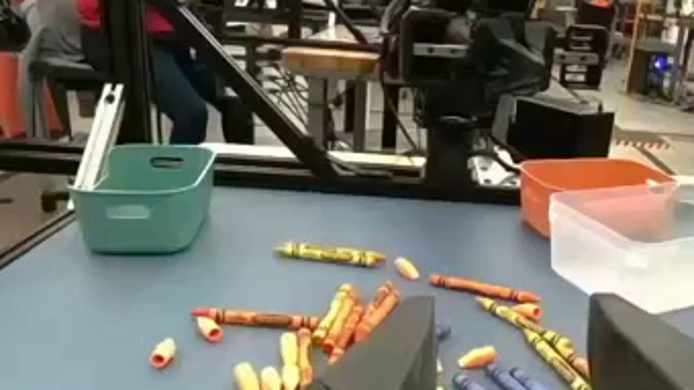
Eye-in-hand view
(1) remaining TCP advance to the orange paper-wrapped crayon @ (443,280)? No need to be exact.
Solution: Approximately 0.41 m.
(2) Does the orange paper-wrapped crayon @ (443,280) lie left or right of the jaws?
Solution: Left.
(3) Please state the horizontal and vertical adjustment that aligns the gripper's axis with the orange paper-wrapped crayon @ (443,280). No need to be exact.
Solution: 0.01 m left, then 0.18 m down.
